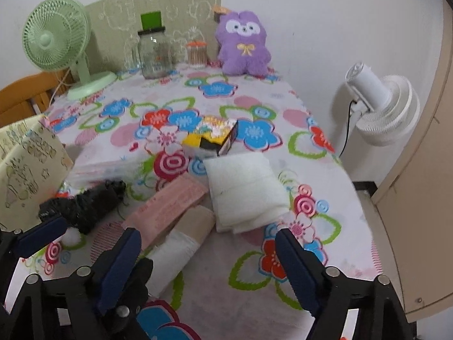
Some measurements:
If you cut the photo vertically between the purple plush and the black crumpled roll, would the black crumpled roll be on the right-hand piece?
no

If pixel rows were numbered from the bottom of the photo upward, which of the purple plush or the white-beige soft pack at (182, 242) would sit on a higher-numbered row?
the purple plush

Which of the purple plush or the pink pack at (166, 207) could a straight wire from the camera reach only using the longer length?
the purple plush

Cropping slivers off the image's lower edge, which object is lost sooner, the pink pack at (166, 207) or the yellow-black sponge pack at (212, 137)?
the pink pack

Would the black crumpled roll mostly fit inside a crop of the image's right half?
no

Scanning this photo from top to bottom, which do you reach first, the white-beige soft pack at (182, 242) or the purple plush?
the purple plush

